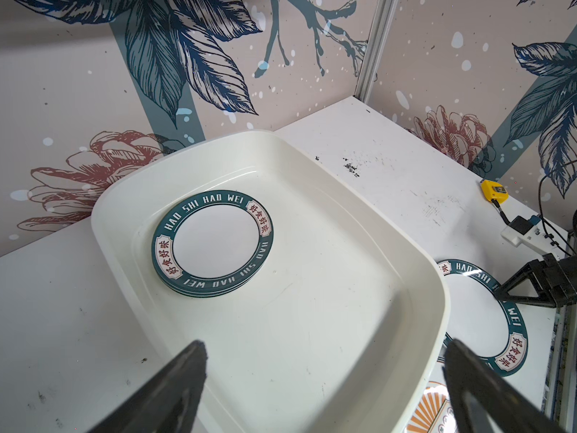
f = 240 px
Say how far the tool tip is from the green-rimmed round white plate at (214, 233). 0.365 metres.
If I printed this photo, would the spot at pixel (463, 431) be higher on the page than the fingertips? No.
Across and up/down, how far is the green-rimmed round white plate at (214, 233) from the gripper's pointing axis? Left: 0.185 metres / down: 0.128 metres.
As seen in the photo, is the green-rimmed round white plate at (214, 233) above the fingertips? Yes.
